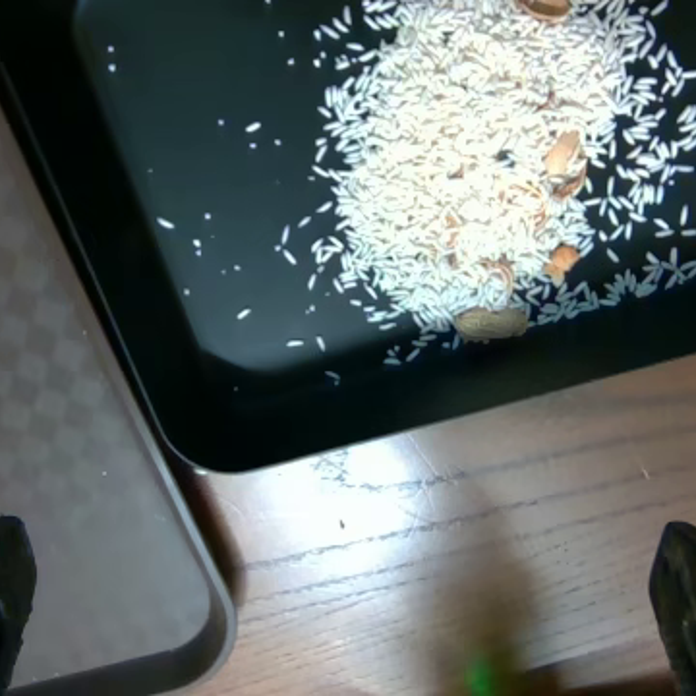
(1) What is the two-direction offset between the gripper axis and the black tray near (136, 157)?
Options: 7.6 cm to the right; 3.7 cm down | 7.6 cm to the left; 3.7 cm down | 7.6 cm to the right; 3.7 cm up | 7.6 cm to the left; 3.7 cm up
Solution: 7.6 cm to the left; 3.7 cm up
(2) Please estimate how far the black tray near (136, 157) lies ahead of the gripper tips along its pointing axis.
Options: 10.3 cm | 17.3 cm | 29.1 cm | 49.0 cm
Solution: 17.3 cm
